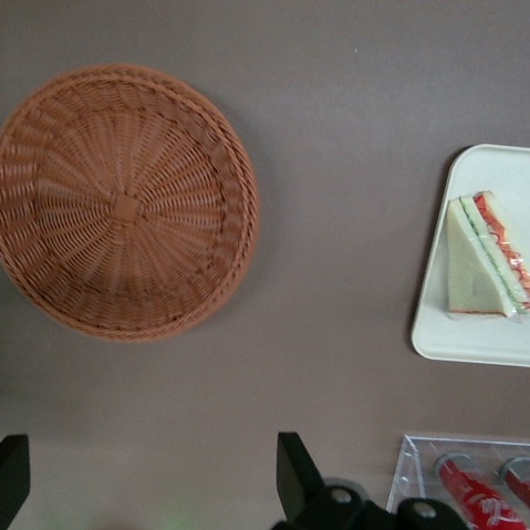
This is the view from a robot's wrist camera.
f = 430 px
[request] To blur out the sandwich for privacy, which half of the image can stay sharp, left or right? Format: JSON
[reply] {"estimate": "left"}
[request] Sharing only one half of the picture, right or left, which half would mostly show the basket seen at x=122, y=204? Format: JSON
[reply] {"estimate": "left"}
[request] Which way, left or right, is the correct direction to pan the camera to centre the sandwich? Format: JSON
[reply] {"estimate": "right"}
